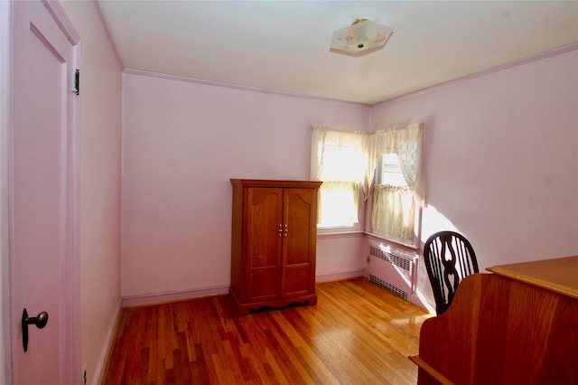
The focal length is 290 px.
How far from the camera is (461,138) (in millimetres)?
2994

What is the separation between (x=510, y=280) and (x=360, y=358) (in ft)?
6.29

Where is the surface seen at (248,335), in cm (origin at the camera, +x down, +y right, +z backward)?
(133, -37, -272)

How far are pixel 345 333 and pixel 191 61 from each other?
9.79ft

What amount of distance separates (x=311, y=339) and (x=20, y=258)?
2.34 m

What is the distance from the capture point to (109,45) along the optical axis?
2.30 meters

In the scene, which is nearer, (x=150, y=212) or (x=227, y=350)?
(x=227, y=350)

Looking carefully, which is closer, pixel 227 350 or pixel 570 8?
pixel 570 8

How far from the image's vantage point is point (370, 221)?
425 cm

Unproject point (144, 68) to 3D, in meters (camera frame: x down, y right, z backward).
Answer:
(-1.27, -1.48, -2.99)

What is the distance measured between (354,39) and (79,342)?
2.50m

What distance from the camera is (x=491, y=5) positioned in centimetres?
179

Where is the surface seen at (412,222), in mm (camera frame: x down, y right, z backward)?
(367, 1497, -3541)

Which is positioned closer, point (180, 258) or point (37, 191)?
point (37, 191)

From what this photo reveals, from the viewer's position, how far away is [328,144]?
3979 millimetres

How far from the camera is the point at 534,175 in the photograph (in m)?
2.44

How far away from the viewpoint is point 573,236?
86.4 inches

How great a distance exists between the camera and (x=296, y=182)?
130 inches

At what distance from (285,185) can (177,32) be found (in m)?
1.73

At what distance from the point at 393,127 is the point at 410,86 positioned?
584mm

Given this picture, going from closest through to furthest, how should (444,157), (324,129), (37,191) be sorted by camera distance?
1. (37,191)
2. (444,157)
3. (324,129)

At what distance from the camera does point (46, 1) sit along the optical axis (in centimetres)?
107

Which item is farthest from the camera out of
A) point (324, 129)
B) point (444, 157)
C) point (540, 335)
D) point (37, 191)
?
point (324, 129)
